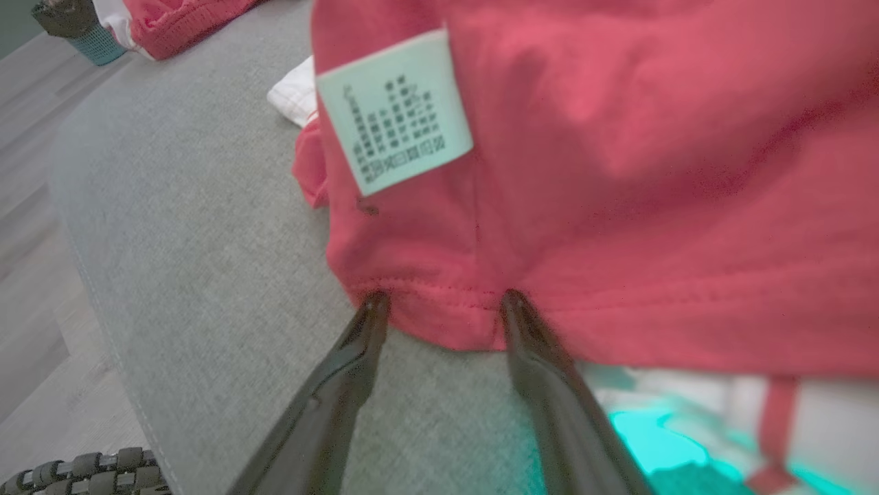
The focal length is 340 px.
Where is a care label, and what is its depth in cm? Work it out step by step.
Position in the image: (395, 110)
Endpoints: (337, 138), (457, 89)
Size in the image = sqrt((457 - 337)^2 + (138 - 89)^2) = 130 px
Actual size ≈ 2.9 cm
Depth = focal length * actual size / size in the image = 340 * 2.9 / 130 = 7.6 cm
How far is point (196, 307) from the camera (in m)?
0.147
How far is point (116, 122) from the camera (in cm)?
25.7
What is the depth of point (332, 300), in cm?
12.3
